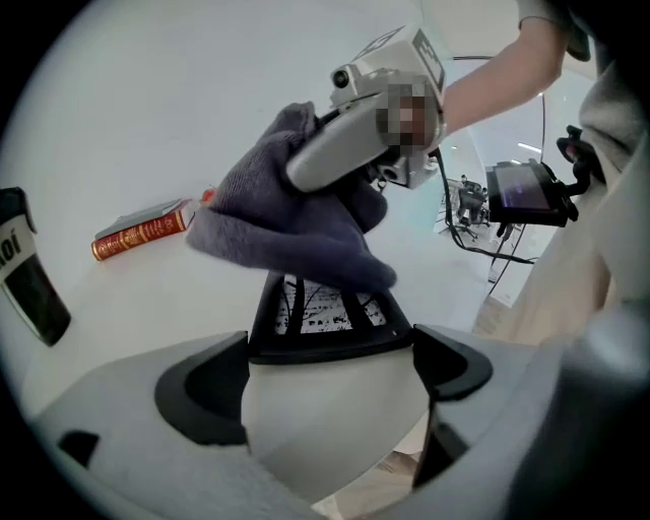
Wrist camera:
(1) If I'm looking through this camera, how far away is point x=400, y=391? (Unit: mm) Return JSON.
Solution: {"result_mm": 75}
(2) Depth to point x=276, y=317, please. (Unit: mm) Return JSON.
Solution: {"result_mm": 103}
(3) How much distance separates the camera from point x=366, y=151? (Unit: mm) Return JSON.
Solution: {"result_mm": 100}
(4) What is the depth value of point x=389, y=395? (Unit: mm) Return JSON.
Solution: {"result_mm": 73}
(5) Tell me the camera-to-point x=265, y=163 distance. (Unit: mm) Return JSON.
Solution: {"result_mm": 87}
